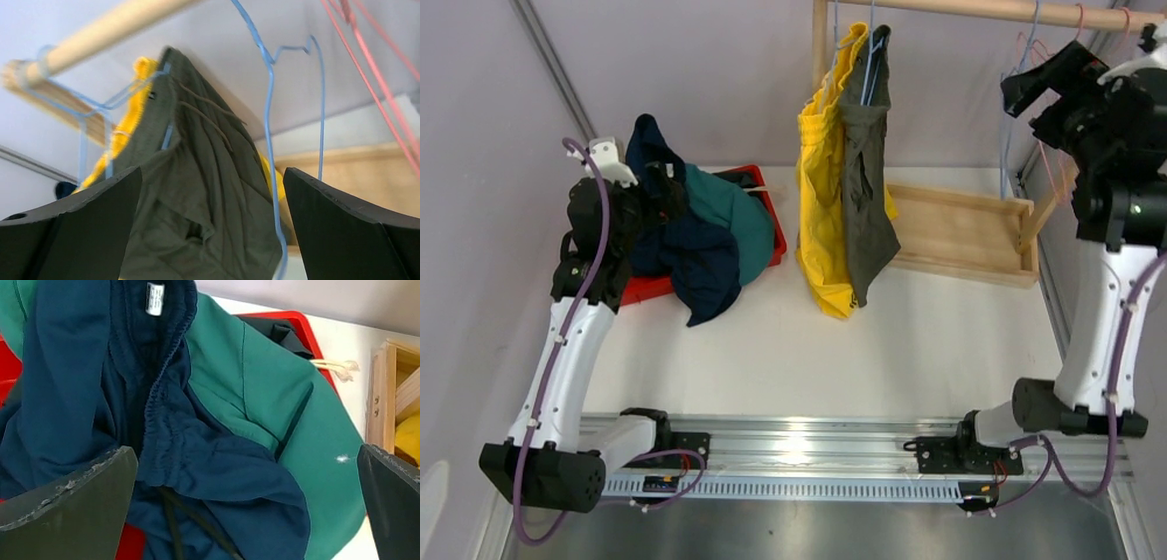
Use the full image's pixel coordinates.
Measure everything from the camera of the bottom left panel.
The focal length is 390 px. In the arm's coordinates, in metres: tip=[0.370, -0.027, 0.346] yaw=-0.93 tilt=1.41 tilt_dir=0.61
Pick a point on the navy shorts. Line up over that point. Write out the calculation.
Navy shorts: pixel (117, 367)
Going straight down, the gripper lands at: (182, 556)
Error right in the picture ≈ -0.076 m
Error up in the picture ≈ 0.160 m
Picture right, in the arm's axes = (cos(yaw), sin(yaw)) = (cos(-0.93), sin(-0.93)) = (0.598, -0.802)
Picture up, in the arm's axes = (-sin(yaw), cos(yaw)) = (0.802, 0.598)
Move = error right × picture right + error up × picture up = -0.076 × (0.598, -0.802) + 0.160 × (0.802, 0.598) = (0.083, 0.157) m
Target = tip + move = (0.370, -0.027) + (0.083, 0.157) = (0.453, 0.130) m
Length of the move = √(0.083² + 0.157²) = 0.178 m
Lined up to begin with (within 0.02 m)? 0.178 ≥ 0.02, so no
